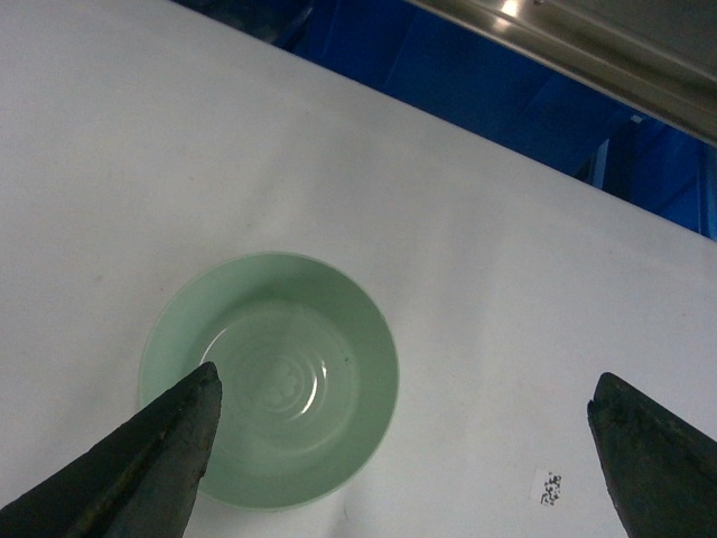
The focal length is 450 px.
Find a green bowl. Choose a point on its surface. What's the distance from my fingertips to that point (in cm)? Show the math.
Where the fingertips would meet: at (406, 379), depth ≈ 10.1 cm
Green bowl: at (295, 336), depth ≈ 25.8 cm
Forward = object depth - fingertip depth = 25.8 - 10.1 = 15.7 cm
Right of the fingertips ≈ -5.0 cm
Down from the fingertips ≈ 1.1 cm
Straight-line distance = √(forward² + right² + down²) = √(15.7² + (-5.0)² + 1.1²) = 16.5 cm
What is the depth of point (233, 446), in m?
0.227
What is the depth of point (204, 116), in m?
0.306
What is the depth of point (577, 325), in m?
0.306
